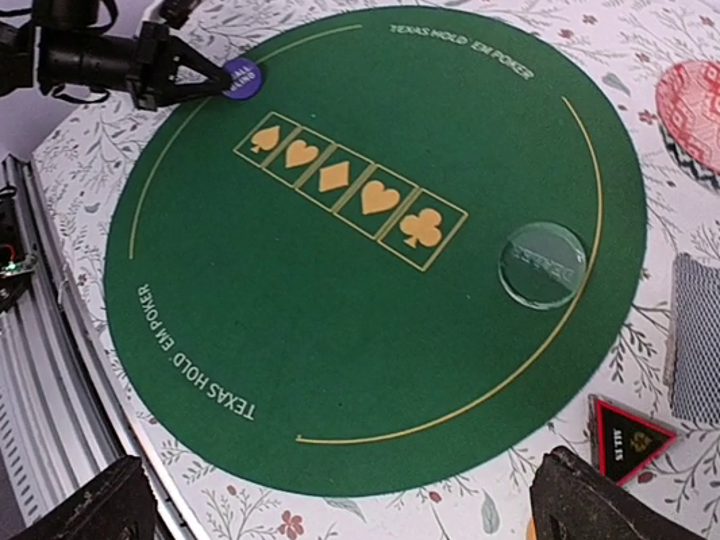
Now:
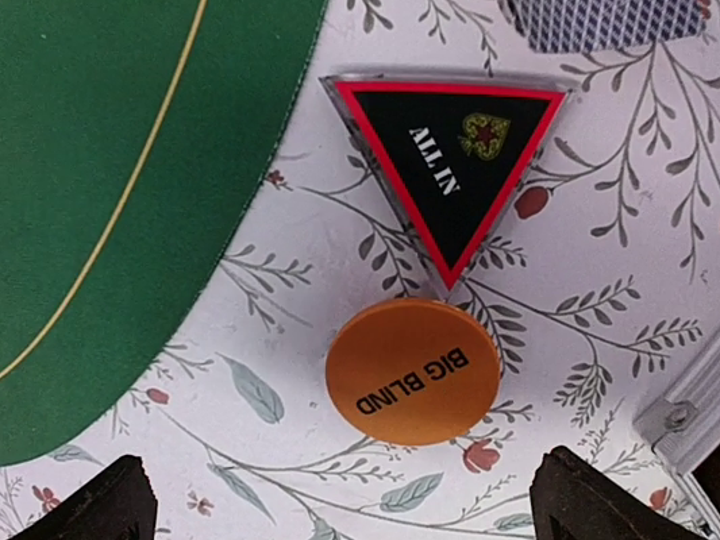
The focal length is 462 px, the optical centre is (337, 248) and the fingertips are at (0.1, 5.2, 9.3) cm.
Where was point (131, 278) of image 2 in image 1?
[461, 436]
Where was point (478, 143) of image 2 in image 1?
[636, 444]
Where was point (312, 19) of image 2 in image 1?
[594, 365]
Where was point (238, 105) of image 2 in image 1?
[549, 388]
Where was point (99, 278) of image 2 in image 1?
[443, 428]
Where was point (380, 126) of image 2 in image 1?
[604, 422]
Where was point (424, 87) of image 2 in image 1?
[626, 414]
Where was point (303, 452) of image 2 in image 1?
out of view
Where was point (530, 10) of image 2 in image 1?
[680, 394]
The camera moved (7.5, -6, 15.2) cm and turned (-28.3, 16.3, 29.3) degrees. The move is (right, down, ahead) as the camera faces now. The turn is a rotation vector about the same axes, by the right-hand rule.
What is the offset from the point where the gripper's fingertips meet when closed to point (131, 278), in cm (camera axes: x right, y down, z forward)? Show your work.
Match in image 1: (461, 436)
Lens distortion: too large to triangulate
Depth by eye: about 13.3 cm
Right of the camera: about -6.4 cm
Down from the camera: about 0.9 cm
From the fingertips = (right, down, depth) - fingertips = (-6.4, 0.9, 13.3) - (0.1, 5.2, 9.3) = (-6.5, -4.3, 4.0) cm
Between the fingers? no
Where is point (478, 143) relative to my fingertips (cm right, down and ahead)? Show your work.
Match in image 1: (636, 444)
Lens distortion: too large to triangulate
Depth by eye: about 11.0 cm
Right of the camera: about 3.6 cm
Down from the camera: about -2.6 cm
From the fingertips = (right, down, depth) - fingertips = (3.6, -2.6, 11.0) - (0.1, 5.2, 9.3) = (3.5, -7.8, 1.7) cm
Between the fingers? no
